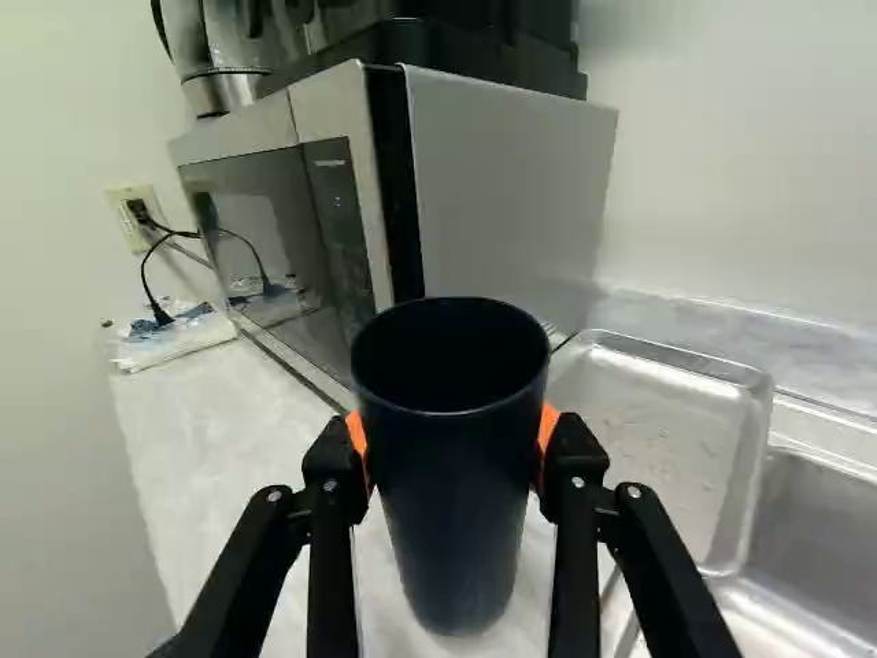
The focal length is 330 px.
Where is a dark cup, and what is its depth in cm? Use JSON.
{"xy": [448, 369], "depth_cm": 17.7}
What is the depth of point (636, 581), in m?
0.10
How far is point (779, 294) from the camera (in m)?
0.41
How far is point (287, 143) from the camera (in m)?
0.24
